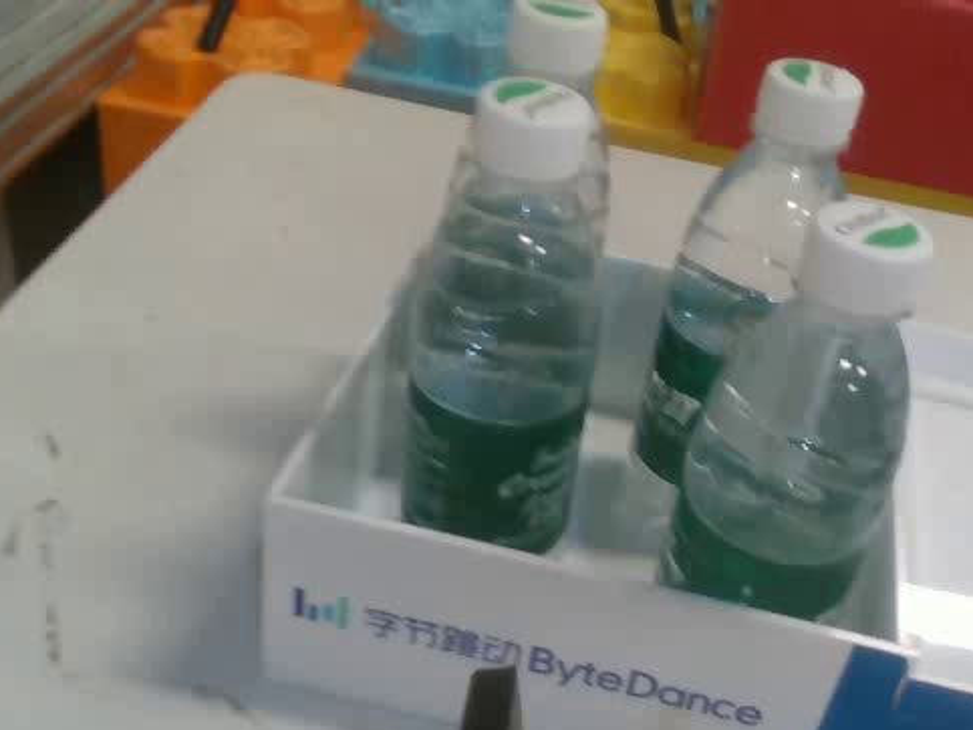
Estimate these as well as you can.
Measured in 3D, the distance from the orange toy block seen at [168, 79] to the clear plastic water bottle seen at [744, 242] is 64.2cm.
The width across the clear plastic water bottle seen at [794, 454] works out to 5.1cm.
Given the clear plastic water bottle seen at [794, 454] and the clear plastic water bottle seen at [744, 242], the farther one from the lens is the clear plastic water bottle seen at [744, 242].
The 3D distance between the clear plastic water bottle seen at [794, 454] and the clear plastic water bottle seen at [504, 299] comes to 9.4cm.
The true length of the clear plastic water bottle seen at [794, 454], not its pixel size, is 11.8cm.
